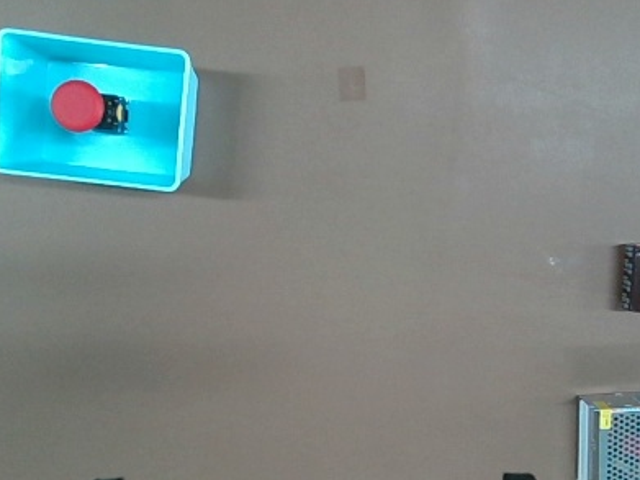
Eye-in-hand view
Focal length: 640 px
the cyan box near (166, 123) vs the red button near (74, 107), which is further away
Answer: Looks like the cyan box.
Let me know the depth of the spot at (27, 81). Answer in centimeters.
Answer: Its depth is about 53.3 centimeters.
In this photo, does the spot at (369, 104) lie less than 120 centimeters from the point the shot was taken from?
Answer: yes
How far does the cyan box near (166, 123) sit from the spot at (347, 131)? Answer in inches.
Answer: I get 6.3 inches.
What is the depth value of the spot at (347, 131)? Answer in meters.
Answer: Maybe 0.567 meters.
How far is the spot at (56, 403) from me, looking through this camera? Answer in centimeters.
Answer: The depth is 59.4 centimeters.
